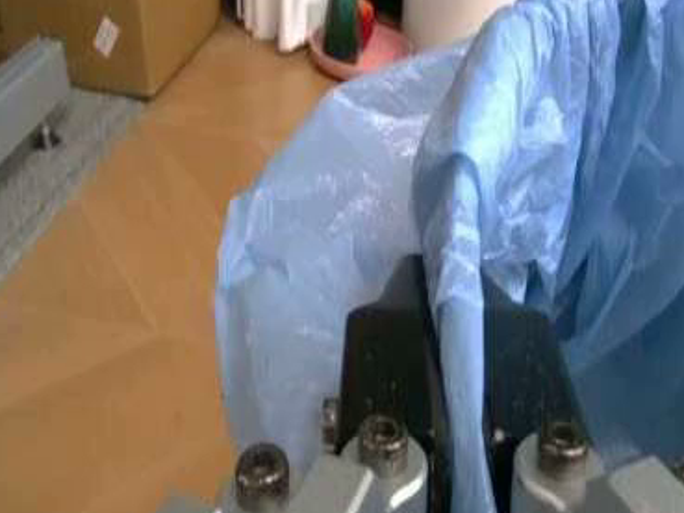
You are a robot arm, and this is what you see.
(1) What's the z-distance of the crinkly light-blue bag at pixel x=671, y=178 from the camera? [m]
Solution: 0.157 metres
(2) What's the z-distance of the point at x=638, y=225 from the camera? [m]
Solution: 0.166 metres
(3) What's the z-distance of the point at x=214, y=154 from the camera? [m]
Solution: 0.973 metres
(4) What's the z-distance of the point at x=531, y=173 from the camera? [m]
Solution: 0.133 metres
(5) What's the z-distance of the point at x=193, y=360 from the camera? [m]
Solution: 0.675 metres
